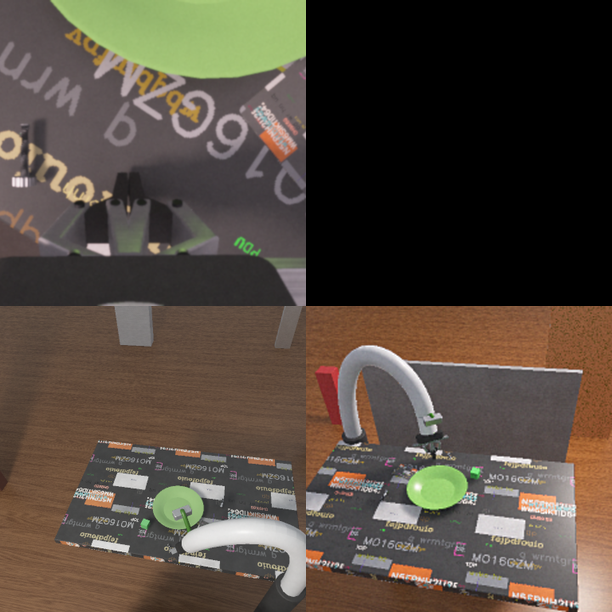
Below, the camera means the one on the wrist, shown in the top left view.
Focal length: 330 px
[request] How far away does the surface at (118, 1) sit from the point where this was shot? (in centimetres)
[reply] 15.9 centimetres
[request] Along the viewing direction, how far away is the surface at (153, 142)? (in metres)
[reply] 0.176 metres
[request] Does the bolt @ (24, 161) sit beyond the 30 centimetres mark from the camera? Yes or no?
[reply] No
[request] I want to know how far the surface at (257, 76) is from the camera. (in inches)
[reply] 7.1 inches
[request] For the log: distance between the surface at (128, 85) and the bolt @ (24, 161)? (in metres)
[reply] 0.067 metres
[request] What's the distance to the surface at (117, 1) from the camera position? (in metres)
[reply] 0.159 metres
